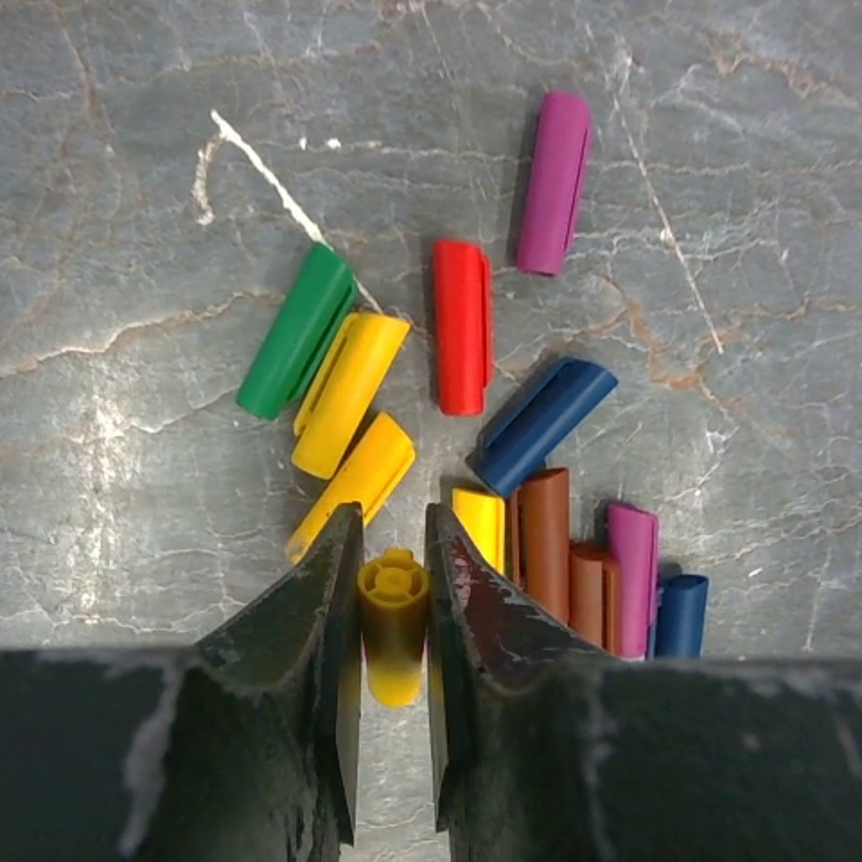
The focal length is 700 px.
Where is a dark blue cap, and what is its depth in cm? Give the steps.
Position in the image: (557, 399)
Endpoints: (483, 480), (591, 364)
Size in the image = √((591 - 483)² + (480 - 364)²) = 158 px
Actual size ≈ 3.9 cm
Depth = focal length × actual size / size in the image = 700 × 3.9 / 158 = 17.3 cm
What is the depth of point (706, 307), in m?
0.189
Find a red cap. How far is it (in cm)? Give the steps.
Position in the image: (460, 261)
Endpoints: (460, 240), (465, 413)
Size in the image = √((465 - 460)² + (413 - 240)²) = 173 px
Actual size ≈ 4.1 cm
Depth = focal length × actual size / size in the image = 700 × 4.1 / 173 = 16.6 cm
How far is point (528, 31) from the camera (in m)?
0.170
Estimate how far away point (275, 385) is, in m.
0.161
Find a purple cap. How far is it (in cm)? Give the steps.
Position in the image: (564, 121)
Endpoints: (541, 274), (570, 91)
Size in the image = √((570 - 541)² + (274 - 91)²) = 185 px
Actual size ≈ 4.3 cm
Depth = focal length × actual size / size in the image = 700 × 4.3 / 185 = 16.3 cm
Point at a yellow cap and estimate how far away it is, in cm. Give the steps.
Position in the image: (369, 340)
Endpoints: (302, 468), (381, 315)
Size in the image = √((381 - 302)² + (468 - 315)²) = 172 px
Actual size ≈ 4.0 cm
Depth = focal length × actual size / size in the image = 700 × 4.0 / 172 = 16.3 cm
